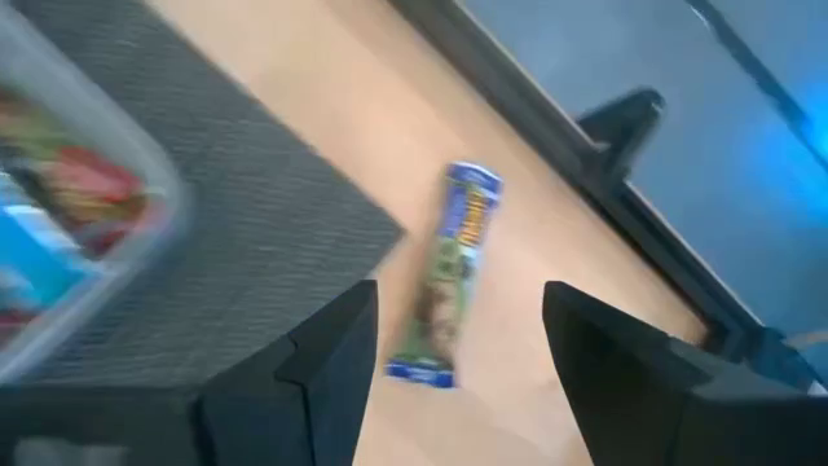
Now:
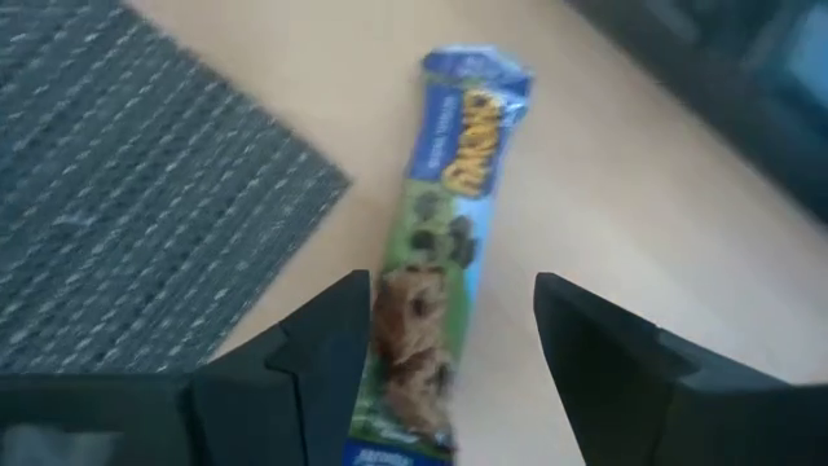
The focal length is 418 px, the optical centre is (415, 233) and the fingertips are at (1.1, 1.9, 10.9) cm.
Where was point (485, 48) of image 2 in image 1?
[478, 166]
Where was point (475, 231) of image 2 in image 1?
[472, 263]
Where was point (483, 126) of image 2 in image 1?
[475, 210]
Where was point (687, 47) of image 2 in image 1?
[579, 172]
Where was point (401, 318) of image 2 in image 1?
[432, 302]
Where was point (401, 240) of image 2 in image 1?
[434, 265]
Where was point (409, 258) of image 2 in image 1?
[437, 274]
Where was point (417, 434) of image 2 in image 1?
[439, 359]
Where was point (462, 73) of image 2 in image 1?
[467, 179]
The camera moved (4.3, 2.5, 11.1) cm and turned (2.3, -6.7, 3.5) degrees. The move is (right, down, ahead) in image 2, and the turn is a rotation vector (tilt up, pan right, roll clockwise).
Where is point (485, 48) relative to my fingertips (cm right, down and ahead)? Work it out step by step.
Match in image 1: (478, 166)
Lens distortion: small
Corrected for the turn = (478, 166) rotated by (-2.3, 6.7, -3.5) degrees = (525, 176)
Parallax in y = 176 - 48 = 128 px
Pixels from centre = 176 - 233 = -57 px
Depth = (focal length · move down - pixels from centre · move ahead) / parallax = (418 · 2.5 - (-57) · 11.1) / 128 = (1045 - (-632.7)) / 128 = 1677.7 / 128 = 13.1 cm
Right of the camera = (x - centre x) · depth / focal length = (485 - 415) · 13.1 / 418 = 2.2 cm
Down from the camera = (y - centre y) · depth / focal length = (48 - 233) · 13.1 / 418 = -5.8 cm
Offset = (right, down, depth) - fingertips = (2.2, -5.8, 13.1) - (1.1, 1.9, 10.9) = (1.1, -7.7, 2.2) cm
Between the fingers? no
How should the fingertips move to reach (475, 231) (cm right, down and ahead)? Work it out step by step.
Match in image 1: (472, 263)
Lens distortion: small
Corrected for the turn = (472, 263) rotated by (-2.3, 6.7, -3.5) degrees = (525, 276)
Parallax in x = 525 - 475 = 50 px
Pixels from centre = 525 - 415 = 110 px
Depth = (focal length · move right - pixels from centre · move ahead) / parallax = (418 · 4.3 - 110 · 11.1) / 50 = (1797.4 - 1221) / 50 = 576.4 / 50 = 11.5 cm
Right of the camera = (x - centre x) · depth / focal length = (475 - 415) · 11.5 / 418 = 1.7 cm
Down from the camera = (y - centre y) · depth / focal length = (231 - 233) · 11.5 / 418 = -0.1 cm
Offset = (right, down, depth) - fingertips = (1.7, -0.1, 11.5) - (1.1, 1.9, 10.9) = (0.6, -2.0, 0.6) cm
Between the fingers? maybe
